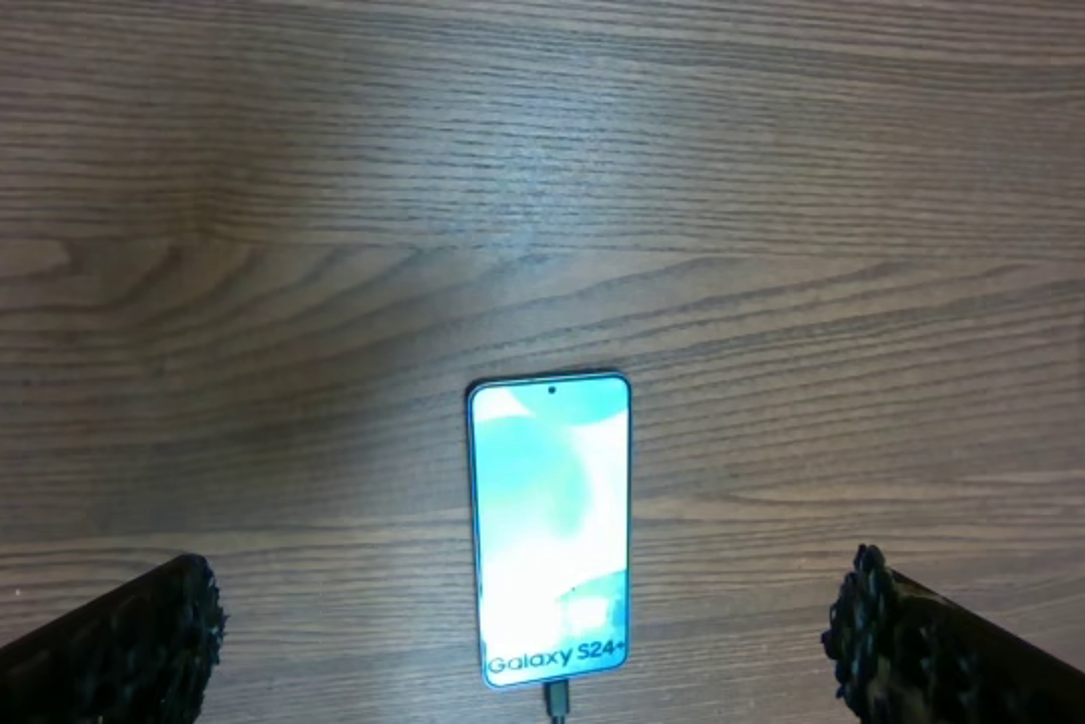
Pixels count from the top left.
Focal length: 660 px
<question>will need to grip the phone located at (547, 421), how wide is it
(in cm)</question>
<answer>Approximately 7.4 cm.</answer>
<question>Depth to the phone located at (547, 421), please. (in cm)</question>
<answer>Approximately 29.3 cm.</answer>
